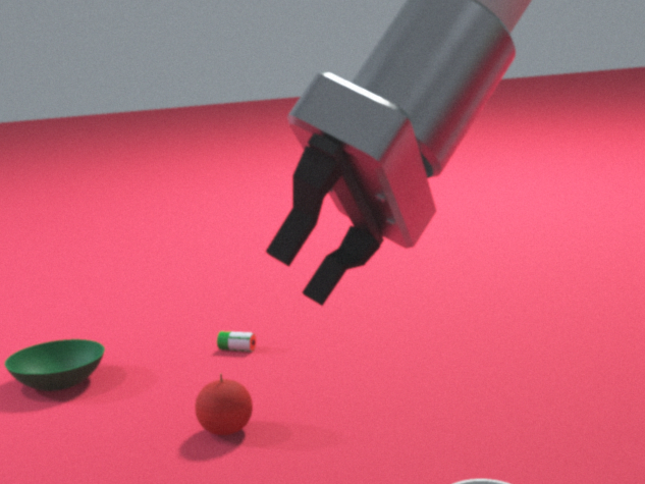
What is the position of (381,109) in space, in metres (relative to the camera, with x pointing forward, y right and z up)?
(0.398, 0.026, 0.058)

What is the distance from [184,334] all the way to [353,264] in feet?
2.992

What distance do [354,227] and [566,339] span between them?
2.710 ft

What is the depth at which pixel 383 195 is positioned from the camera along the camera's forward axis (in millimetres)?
427

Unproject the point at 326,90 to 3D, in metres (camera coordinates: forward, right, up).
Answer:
(0.408, 0.002, 0.068)

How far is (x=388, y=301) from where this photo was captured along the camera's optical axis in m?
1.464

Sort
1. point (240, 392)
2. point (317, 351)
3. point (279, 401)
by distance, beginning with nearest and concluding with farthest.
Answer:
point (240, 392) < point (279, 401) < point (317, 351)

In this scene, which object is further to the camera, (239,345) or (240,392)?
(239,345)

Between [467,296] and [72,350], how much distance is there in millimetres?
619

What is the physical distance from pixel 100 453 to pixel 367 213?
0.636 meters

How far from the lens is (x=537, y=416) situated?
3.342ft

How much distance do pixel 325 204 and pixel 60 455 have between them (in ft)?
4.426

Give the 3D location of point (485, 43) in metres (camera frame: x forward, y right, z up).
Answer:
(0.442, 0.079, 0.097)

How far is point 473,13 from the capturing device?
1.445 feet

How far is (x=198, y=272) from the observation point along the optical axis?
1703mm

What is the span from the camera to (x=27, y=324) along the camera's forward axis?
1454mm

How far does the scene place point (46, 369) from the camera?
1.230 meters

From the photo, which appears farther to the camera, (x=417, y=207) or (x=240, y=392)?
(x=240, y=392)

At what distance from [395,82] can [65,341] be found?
3.052 feet

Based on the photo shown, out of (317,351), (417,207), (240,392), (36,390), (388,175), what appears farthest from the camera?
(317,351)

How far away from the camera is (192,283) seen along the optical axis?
163.0cm

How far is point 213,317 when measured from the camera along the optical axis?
143.4 centimetres

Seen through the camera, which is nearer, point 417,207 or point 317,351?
point 417,207
